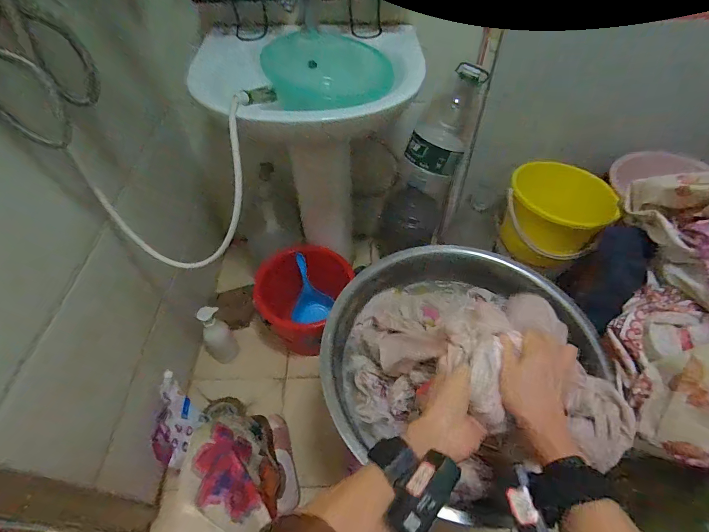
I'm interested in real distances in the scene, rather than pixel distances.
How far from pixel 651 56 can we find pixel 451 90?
76.6 cm

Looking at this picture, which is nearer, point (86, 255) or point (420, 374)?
point (420, 374)

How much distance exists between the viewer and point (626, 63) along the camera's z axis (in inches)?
50.95

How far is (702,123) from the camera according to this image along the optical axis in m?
1.242

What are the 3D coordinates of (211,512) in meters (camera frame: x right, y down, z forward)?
(-0.198, 0.342, 0.501)

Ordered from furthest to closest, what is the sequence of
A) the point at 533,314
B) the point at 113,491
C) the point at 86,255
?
the point at 113,491, the point at 86,255, the point at 533,314

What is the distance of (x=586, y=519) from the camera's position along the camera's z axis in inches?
11.56

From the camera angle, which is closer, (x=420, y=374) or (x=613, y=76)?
(x=420, y=374)

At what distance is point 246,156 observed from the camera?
3.679ft

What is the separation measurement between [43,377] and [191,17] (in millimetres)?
952

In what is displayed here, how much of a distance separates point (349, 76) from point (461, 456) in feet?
2.669

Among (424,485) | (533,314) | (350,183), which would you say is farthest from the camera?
(350,183)

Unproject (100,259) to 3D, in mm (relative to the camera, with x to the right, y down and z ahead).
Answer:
(-503, -14, 714)

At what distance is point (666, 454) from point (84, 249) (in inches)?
40.80

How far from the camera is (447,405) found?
0.385 metres

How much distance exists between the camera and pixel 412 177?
1292 millimetres

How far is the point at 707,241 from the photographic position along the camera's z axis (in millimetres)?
596

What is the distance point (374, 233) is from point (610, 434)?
3.298 feet

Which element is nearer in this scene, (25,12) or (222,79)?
(25,12)

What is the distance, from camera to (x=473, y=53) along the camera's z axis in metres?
1.039

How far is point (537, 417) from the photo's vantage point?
37.1 cm

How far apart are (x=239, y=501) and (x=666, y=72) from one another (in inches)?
68.79

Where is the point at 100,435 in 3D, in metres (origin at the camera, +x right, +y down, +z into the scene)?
(-0.578, 0.384, 0.821)
